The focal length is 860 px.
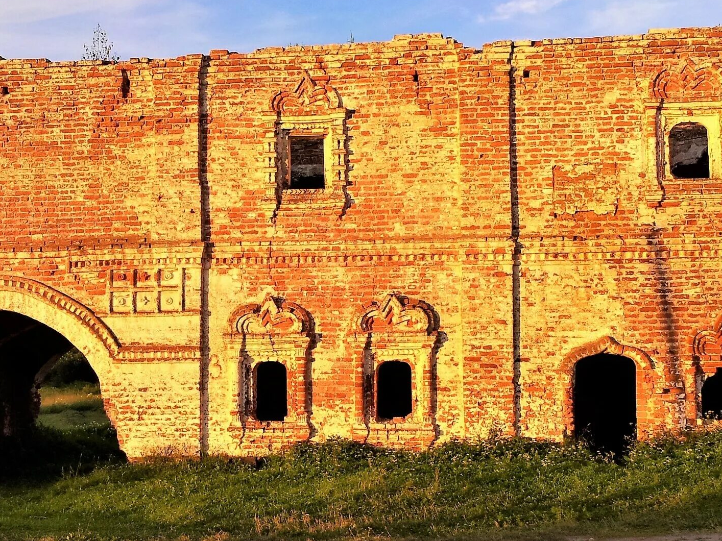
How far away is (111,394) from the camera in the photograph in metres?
11.9

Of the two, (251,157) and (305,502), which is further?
(251,157)

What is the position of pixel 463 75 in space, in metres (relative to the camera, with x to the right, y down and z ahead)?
(1.41, -2.69, 11.93)

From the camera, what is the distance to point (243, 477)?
35.8 feet

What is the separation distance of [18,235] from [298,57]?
4787 mm

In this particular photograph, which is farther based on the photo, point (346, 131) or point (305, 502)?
point (346, 131)

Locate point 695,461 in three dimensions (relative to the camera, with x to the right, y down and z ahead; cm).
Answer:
(404, 231, 1058)

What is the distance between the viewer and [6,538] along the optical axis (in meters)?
8.96

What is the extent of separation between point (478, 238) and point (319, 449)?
356 cm

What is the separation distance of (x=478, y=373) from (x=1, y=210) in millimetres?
7217

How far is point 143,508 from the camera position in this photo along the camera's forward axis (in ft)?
33.0

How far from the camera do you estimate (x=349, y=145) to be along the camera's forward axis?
12.1 metres

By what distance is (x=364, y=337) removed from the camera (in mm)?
11791

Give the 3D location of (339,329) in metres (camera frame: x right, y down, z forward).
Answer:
(-0.30, 0.82, 11.89)

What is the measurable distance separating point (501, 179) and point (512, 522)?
479 cm

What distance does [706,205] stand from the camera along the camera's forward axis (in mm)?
11751

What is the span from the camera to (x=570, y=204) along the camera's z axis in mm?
11841

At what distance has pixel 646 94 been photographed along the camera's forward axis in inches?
469

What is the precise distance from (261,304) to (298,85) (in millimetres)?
3163

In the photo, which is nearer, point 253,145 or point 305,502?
point 305,502

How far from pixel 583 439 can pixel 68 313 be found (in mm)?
7335
